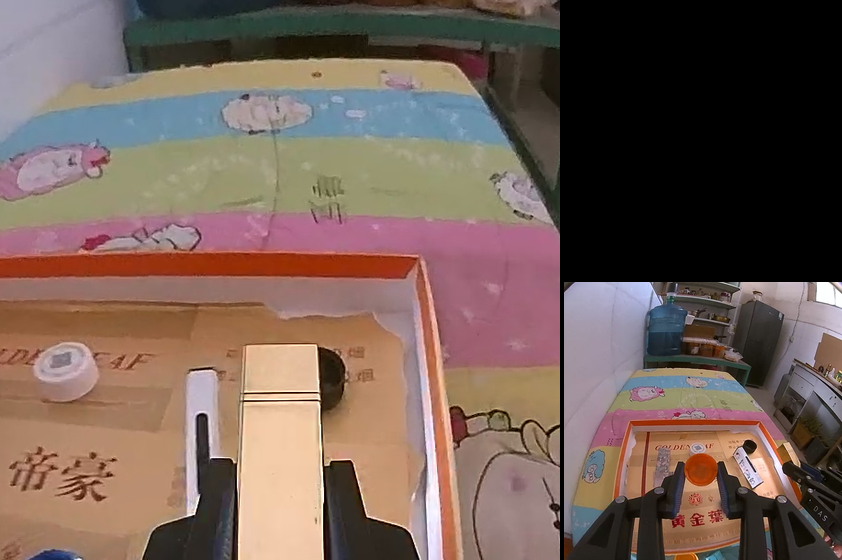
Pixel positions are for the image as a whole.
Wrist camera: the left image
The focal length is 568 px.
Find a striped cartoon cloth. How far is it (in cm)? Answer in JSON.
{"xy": [297, 160], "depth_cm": 42.0}
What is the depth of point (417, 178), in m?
0.39
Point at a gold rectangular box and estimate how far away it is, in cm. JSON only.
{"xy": [280, 472], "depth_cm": 11.5}
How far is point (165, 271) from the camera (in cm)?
28.1
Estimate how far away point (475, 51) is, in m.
1.50
